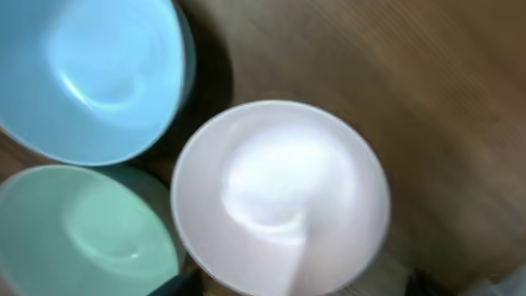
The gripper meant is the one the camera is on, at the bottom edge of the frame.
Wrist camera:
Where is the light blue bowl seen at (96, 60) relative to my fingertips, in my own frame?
0.132m to the left, 0.050m up, 0.136m forward.
